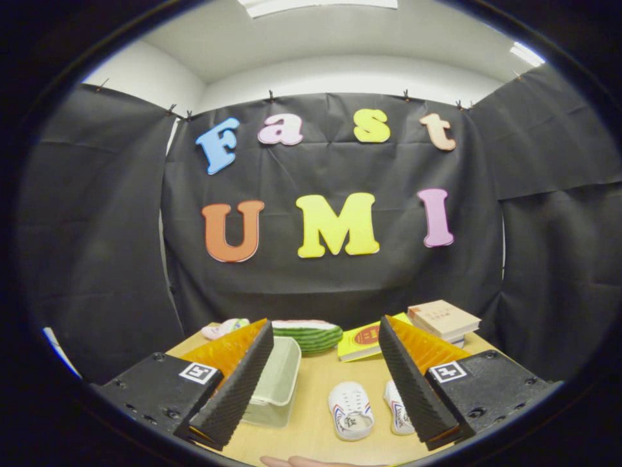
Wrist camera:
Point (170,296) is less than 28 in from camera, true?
No.

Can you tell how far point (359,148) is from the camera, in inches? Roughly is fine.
37 in.

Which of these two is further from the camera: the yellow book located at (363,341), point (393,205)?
Point (393,205).

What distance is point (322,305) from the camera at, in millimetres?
892 mm.

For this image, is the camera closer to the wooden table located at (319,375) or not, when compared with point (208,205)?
Yes.

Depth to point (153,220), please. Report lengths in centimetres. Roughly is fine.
88 cm.

